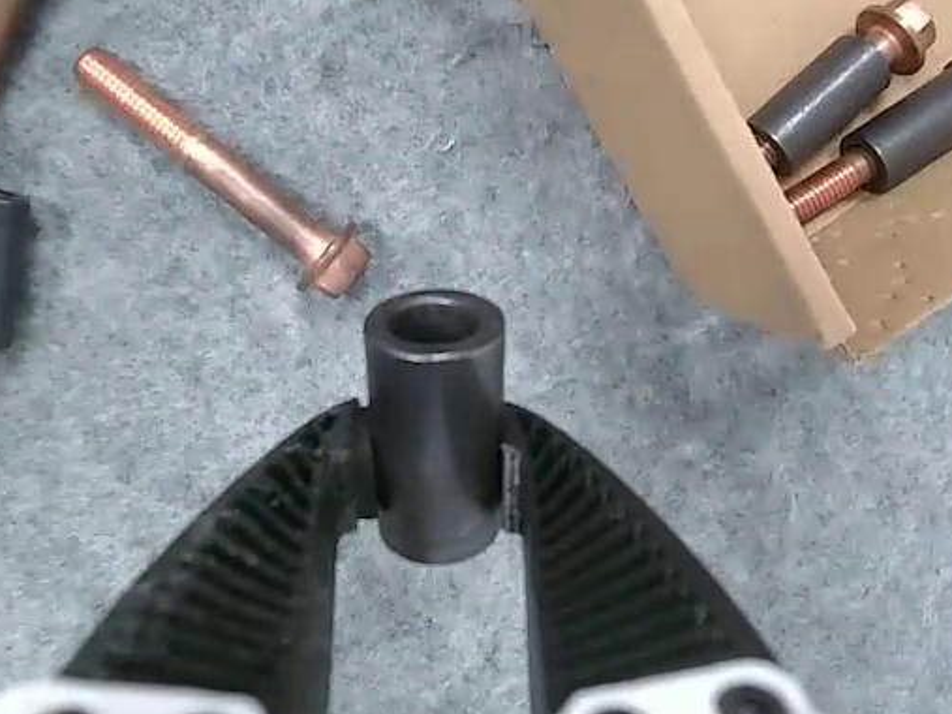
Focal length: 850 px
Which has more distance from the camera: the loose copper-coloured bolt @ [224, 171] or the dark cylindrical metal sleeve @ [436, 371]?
The loose copper-coloured bolt
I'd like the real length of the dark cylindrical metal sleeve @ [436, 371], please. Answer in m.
~0.042 m
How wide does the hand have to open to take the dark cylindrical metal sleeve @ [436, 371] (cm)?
~1.9 cm
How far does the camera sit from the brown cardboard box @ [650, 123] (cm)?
~17.4 cm
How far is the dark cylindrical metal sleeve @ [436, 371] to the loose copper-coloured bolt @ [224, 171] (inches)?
~3.9 in
